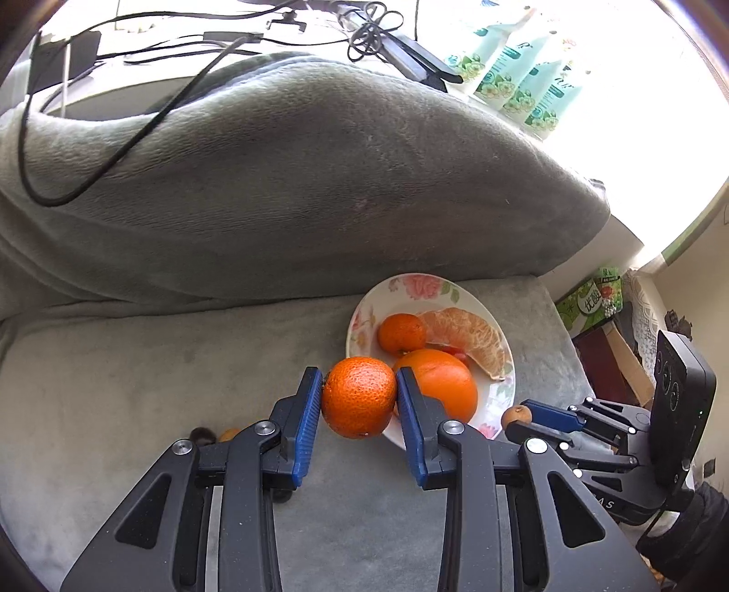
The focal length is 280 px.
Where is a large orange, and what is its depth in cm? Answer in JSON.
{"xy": [360, 389], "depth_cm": 10.0}
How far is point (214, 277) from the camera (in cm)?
18.7
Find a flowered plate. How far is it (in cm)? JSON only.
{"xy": [406, 293], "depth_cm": 26.9}
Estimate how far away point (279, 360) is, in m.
0.219
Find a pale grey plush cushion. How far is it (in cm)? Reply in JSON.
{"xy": [142, 366], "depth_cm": 17.4}
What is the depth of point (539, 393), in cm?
28.7
